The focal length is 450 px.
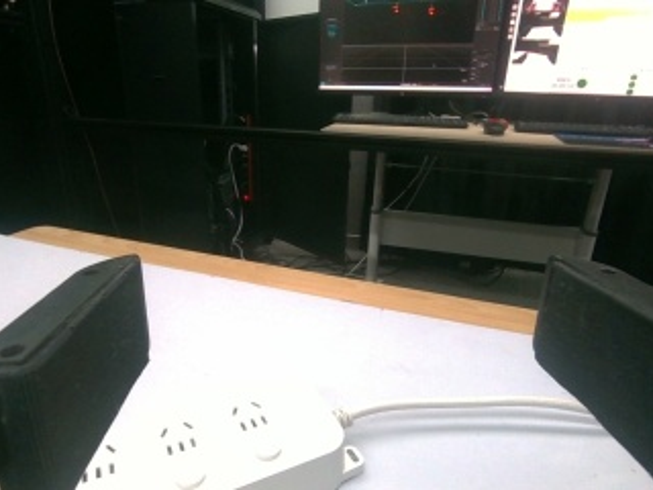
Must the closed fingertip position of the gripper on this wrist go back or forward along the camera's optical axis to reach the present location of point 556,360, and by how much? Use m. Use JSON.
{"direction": "back", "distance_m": 0.020}

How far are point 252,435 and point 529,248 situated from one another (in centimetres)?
180.1

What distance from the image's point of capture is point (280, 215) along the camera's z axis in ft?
8.160

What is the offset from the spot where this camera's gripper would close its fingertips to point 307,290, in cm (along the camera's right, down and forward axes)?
(-2.4, 4.8, 42.0)

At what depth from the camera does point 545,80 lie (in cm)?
158.7

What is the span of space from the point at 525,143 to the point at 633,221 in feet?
4.321

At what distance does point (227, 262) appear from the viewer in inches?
24.11

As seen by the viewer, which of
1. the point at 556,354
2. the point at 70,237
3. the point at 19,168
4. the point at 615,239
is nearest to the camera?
the point at 556,354

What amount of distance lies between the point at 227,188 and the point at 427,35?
1139 mm

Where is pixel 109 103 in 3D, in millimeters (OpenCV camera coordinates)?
(-761, -497, 1492)

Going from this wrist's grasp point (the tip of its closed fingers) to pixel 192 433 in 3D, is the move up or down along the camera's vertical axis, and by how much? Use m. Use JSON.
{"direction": "down", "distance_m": 0.104}

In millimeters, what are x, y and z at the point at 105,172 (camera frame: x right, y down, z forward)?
(-831, -272, 1602)

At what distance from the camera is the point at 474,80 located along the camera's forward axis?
1.654m

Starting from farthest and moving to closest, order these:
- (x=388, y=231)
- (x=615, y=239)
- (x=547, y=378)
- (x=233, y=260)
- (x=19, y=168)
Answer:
1. (x=615, y=239)
2. (x=388, y=231)
3. (x=19, y=168)
4. (x=233, y=260)
5. (x=547, y=378)

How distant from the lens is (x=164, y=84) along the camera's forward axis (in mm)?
1668

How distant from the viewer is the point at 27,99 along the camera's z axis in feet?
4.653

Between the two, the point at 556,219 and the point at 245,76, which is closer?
the point at 556,219

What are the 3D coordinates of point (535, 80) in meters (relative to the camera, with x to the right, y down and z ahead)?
(0.725, -0.574, 1.596)

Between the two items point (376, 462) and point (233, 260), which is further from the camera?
point (233, 260)

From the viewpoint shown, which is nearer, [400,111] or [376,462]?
[376,462]

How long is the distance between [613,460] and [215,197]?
199.0 cm

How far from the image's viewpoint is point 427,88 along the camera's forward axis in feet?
5.557

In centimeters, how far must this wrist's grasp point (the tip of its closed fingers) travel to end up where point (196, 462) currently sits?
17.8

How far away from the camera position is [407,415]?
32.5 cm

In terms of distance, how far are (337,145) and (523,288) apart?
4.535ft

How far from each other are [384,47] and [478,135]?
0.578 meters

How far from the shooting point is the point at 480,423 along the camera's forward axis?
321 mm
